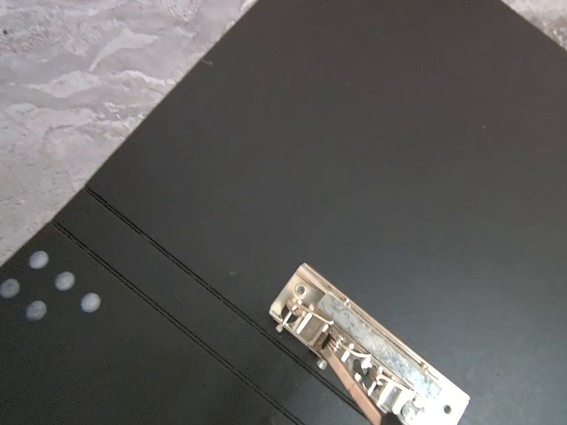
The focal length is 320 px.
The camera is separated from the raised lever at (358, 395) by 4.6 inches.
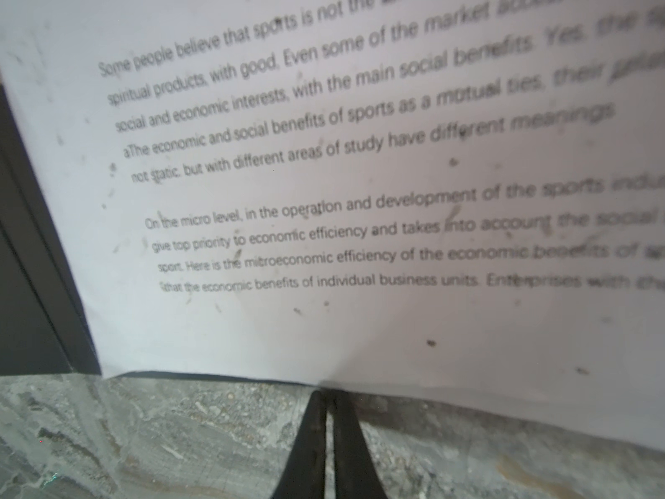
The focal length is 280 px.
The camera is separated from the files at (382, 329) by 3.1 inches.
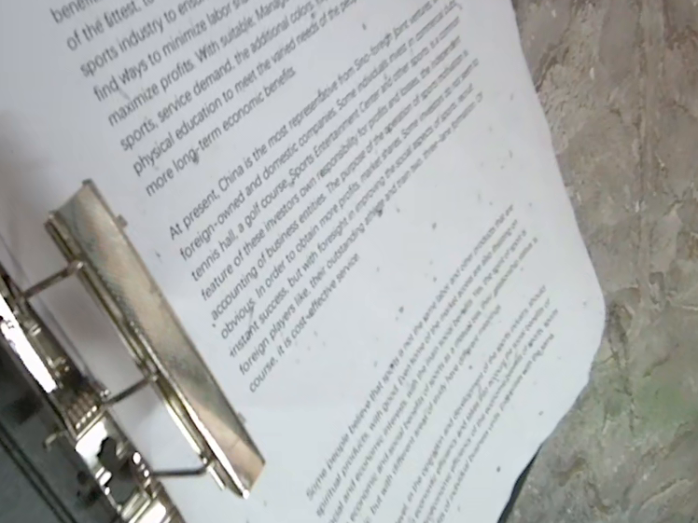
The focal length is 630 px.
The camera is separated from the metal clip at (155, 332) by 4.5 inches.
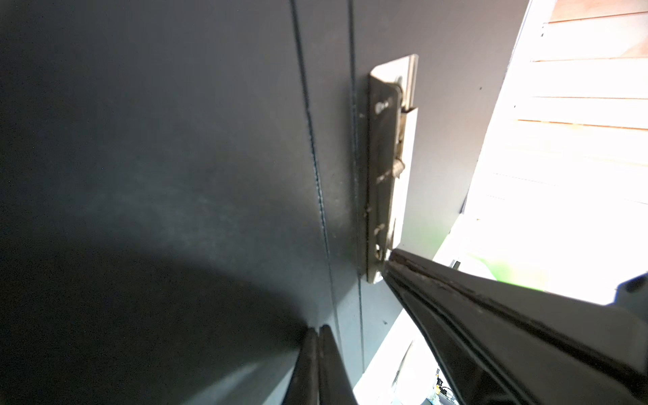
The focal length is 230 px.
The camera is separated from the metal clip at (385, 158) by 3.1 inches.
